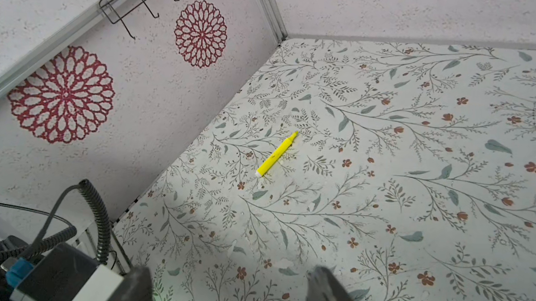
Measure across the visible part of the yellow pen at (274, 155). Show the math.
Actual span ~ 12.3 cm
Edge pixels: (257, 175), (297, 131)
Span in pixels = sqrt((297 - 257)**2 + (175 - 131)**2) = 59 px
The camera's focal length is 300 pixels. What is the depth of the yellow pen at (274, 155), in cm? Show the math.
Distance from the camera = focal length * actual span / span in pixels = 300 * 12.3 / 59 = 62.5 cm
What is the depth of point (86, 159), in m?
0.72
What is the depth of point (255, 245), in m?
0.50
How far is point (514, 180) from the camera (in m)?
0.39
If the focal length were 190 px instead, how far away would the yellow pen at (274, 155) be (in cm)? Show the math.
Distance from the camera = focal length * actual span / span in pixels = 190 * 12.3 / 59 = 39.6 cm
